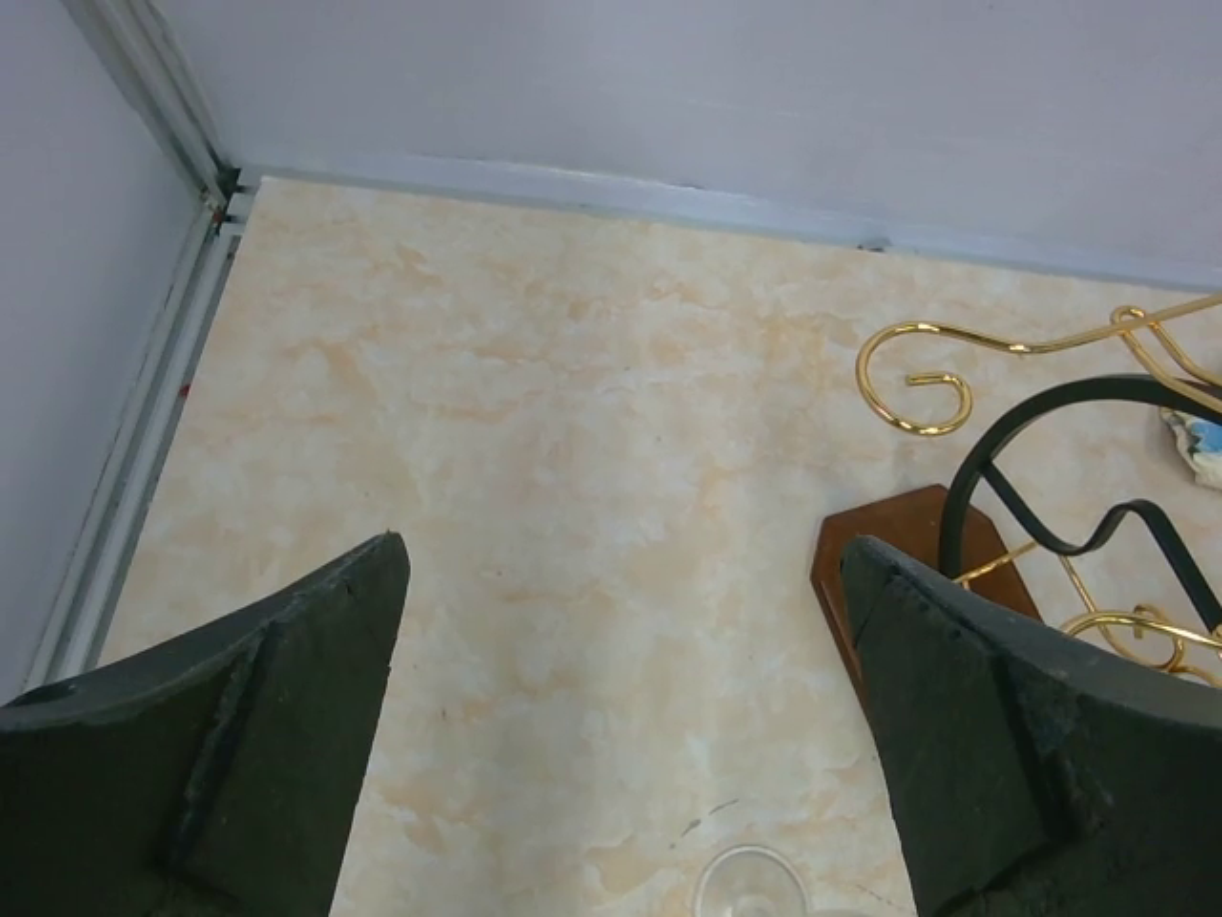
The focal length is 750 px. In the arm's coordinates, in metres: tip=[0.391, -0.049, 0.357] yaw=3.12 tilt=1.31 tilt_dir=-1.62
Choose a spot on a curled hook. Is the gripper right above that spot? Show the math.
Curled hook: at (1131, 319)
Where the gripper would land: (583, 726)
Gap right in the picture: about 0.212 m
Gap up in the picture: about 0.132 m
Picture right, in the arm's axes = (cos(yaw), sin(yaw)) = (cos(3.12), sin(3.12)) = (-1.000, 0.022)
Picture up, in the arm's axes = (-sin(yaw), cos(yaw)) = (-0.022, -1.000)
Move = gap right * picture right + gap up * picture up = 0.212 * (-1.000, 0.022) + 0.132 * (-0.022, -1.000) = (-0.215, -0.127) m
New position = tip + move = (0.391, -0.049) + (-0.215, -0.127) = (0.176, -0.176) m
Distance to move = sqrt((-0.215)^2 + (-0.127)^2) = 0.250 m
Lined up (within 0.02 m)? 0.250 >= 0.02, so no
